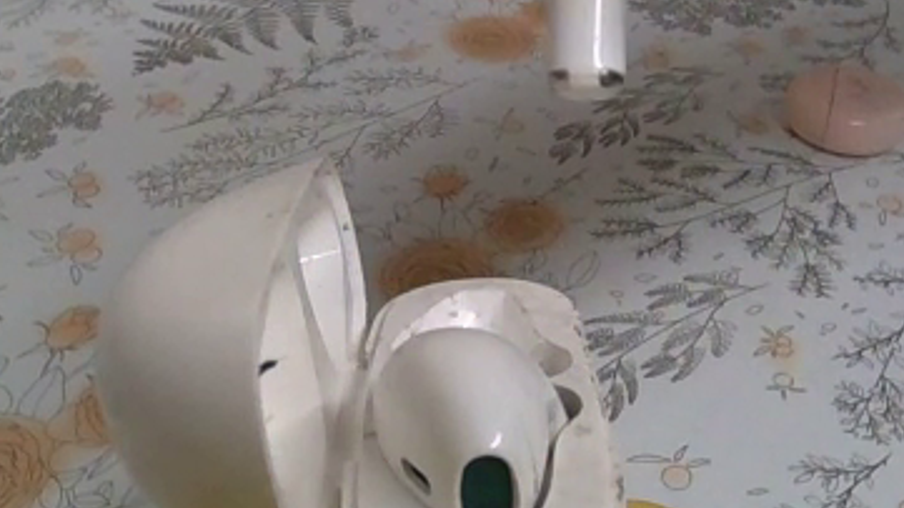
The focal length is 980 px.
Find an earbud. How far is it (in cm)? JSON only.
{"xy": [467, 411], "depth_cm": 6.4}
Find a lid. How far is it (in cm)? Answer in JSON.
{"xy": [231, 324], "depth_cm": 6.1}
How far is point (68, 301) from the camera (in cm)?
31.6
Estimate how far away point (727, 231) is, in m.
0.351
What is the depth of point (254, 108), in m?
0.412
